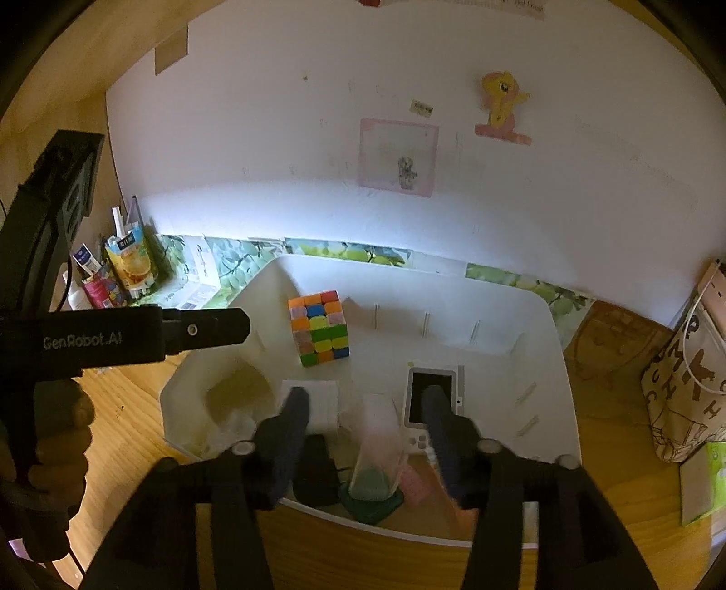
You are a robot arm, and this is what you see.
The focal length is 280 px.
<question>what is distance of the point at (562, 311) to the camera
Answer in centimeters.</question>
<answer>26.6 cm</answer>
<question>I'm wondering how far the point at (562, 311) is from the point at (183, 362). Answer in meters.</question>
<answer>0.386 m</answer>
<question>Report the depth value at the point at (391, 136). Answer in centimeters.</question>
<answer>21.7 cm</answer>
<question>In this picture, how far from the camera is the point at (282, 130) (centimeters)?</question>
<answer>23.7 cm</answer>
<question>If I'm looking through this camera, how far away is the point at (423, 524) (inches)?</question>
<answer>7.1 in</answer>
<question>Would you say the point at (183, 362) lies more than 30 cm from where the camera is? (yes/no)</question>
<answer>No</answer>
